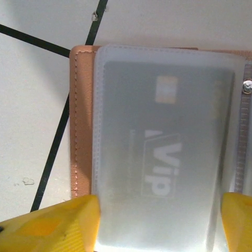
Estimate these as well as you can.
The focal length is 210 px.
The range from the camera to the card holder at (81,115) is 9.8 centimetres.
The sideways and vertical offset from the gripper's axis to the card holder at (81,115) is 3.7 centimetres left and 3.4 centimetres up.
The distance from the fingertips to the dark credit card at (165,142) is 2.9 centimetres.
